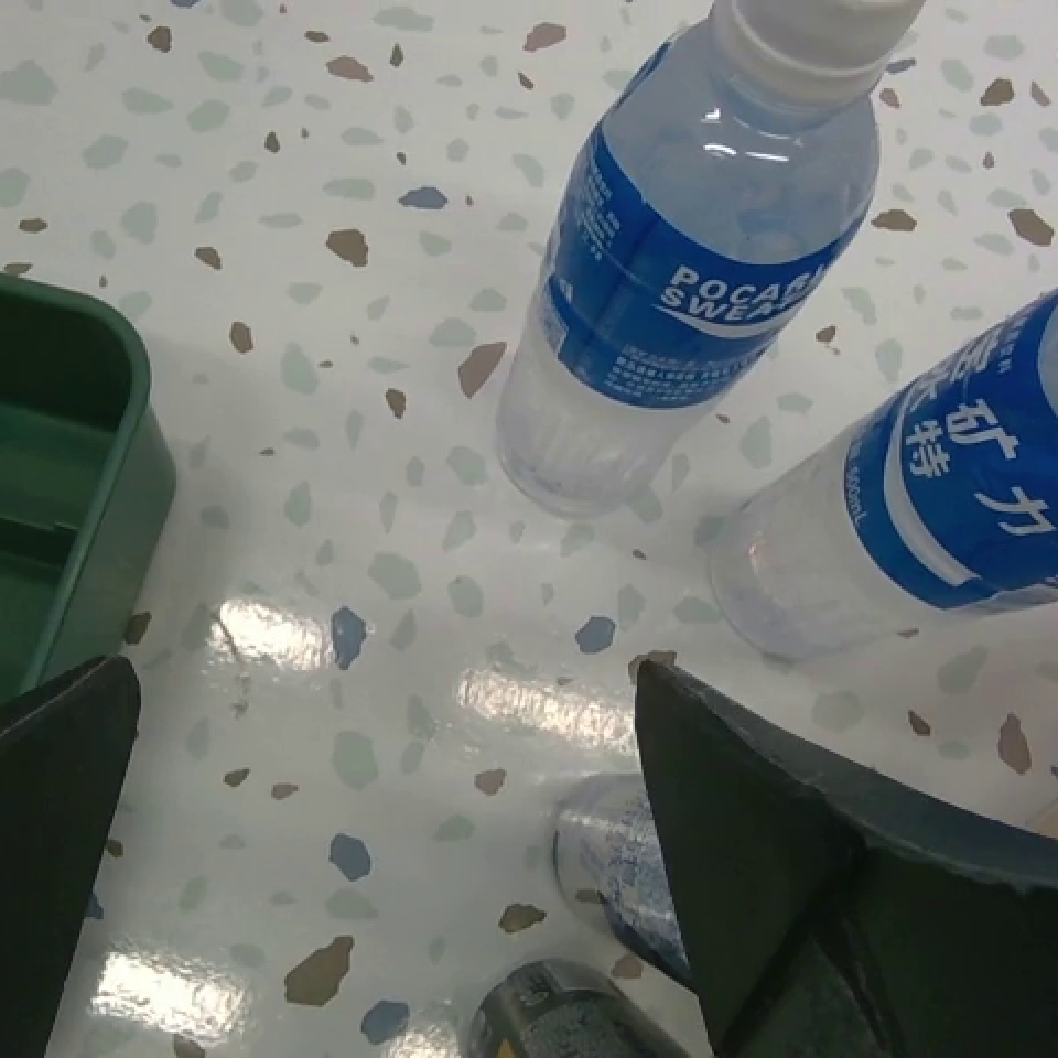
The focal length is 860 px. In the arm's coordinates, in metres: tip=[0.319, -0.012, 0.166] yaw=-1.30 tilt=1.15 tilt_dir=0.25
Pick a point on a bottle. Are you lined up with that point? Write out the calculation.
Bottle: at (721, 181)
Where the gripper would land if lowered straight down: (383, 741)
Gap right in the picture ≈ 0.064 m
Gap up in the picture ≈ 0.092 m
Picture right, in the arm's axes = (cos(yaw), sin(yaw)) = (cos(-1.30), sin(-1.30)) = (0.267, -0.964)
Picture up, in the arm's axes = (-sin(yaw), cos(yaw)) = (0.964, 0.267)
Move = gap right × picture right + gap up × picture up = 0.064 × (0.267, -0.964) + 0.092 × (0.964, 0.267) = (0.106, -0.037) m
New position = tip + move = (0.319, -0.012) + (0.106, -0.037) = (0.425, -0.049) m
Length of the move = √(0.106² + (-0.037)²) = 0.112 m
Lined up (within 0.02 m)? 0.112 ≥ 0.02, so no
